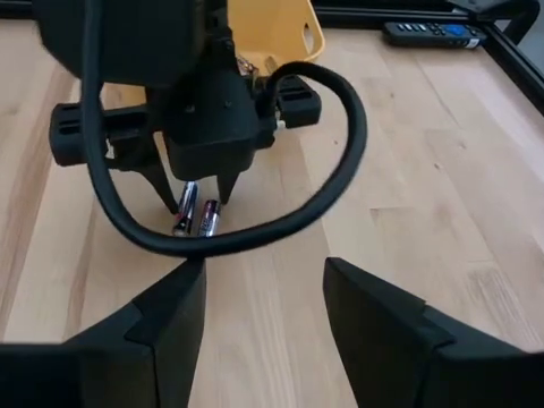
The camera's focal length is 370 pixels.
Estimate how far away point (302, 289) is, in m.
0.274
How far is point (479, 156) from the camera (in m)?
0.373
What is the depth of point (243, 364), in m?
0.240
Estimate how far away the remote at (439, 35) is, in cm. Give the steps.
True span ≈ 14.1 cm
Edge pixels: (383, 34), (485, 36)
Span in pixels = √((485 - 383)² + (36 - 34)²) = 102 px
Depth = focal length × true span / span in pixels = 370 × 14.1 / 102 = 51.1 cm
